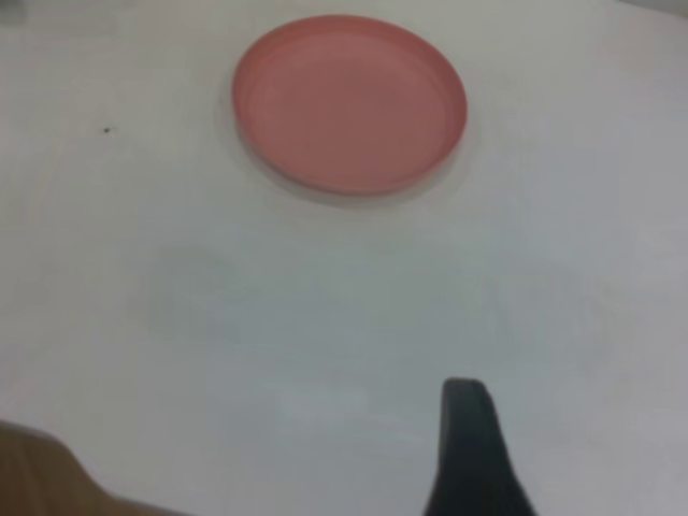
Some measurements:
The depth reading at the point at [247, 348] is 452 mm.
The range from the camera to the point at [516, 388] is 454 mm.
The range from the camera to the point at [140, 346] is 446 mm.
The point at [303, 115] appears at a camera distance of 565 mm.
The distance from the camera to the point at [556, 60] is 636 mm.
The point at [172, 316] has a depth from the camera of 460 mm.
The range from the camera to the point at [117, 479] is 401 mm.
